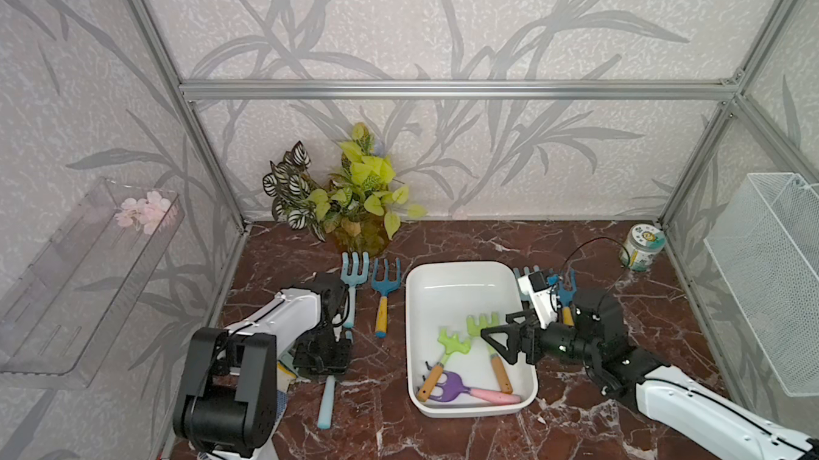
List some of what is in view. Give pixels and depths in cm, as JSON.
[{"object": "white wire mesh basket", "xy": [804, 322], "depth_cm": 78.7}, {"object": "pink artificial flowers", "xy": [152, 212], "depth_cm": 77.2}, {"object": "potted plant amber vase", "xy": [358, 212], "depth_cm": 100.8}]
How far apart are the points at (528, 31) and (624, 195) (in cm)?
54.2
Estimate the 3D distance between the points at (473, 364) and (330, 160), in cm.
60.7
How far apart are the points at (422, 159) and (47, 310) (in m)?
0.79
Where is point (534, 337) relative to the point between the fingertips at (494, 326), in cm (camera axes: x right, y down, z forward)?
5.0, 0.2, -9.8
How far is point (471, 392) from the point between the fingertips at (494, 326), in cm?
17.8
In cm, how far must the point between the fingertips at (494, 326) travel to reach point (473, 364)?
18.7
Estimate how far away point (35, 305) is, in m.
0.64
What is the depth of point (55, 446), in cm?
68.0
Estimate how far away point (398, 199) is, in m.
1.00
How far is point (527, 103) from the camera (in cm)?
101.7
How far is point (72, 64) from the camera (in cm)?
70.9
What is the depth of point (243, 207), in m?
1.22
